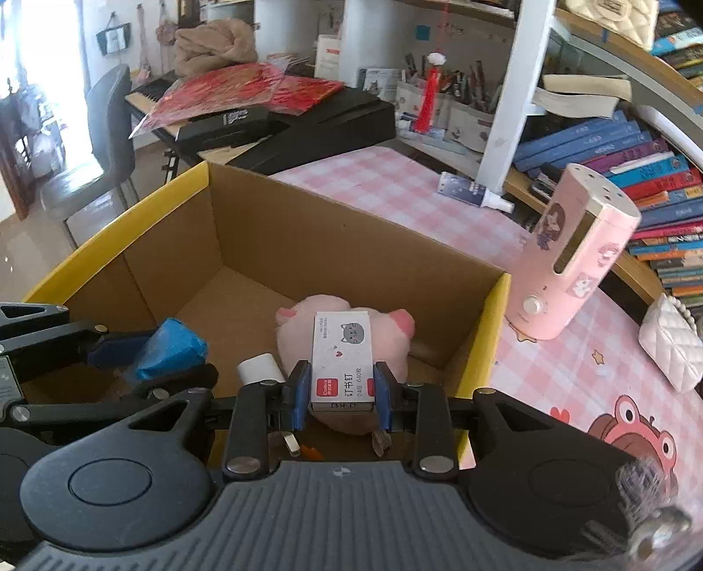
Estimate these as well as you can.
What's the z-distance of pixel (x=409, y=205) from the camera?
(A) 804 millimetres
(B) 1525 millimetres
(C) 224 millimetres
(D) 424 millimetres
(D) 424 millimetres
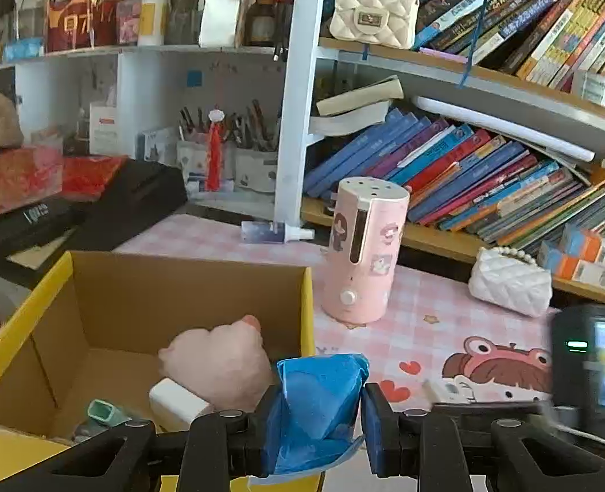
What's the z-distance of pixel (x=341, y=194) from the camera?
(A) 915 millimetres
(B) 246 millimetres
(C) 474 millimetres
(C) 474 millimetres
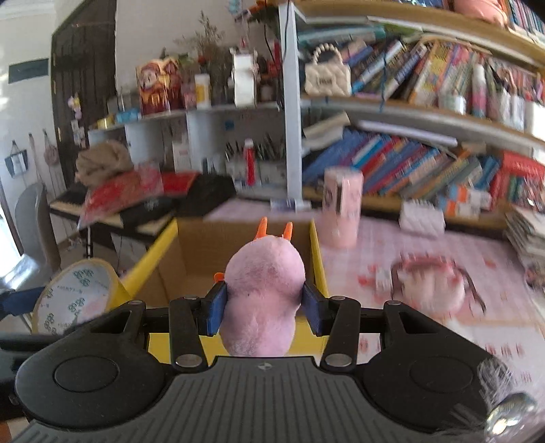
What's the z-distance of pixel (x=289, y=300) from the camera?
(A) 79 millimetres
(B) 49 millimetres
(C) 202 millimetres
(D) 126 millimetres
(D) 126 millimetres
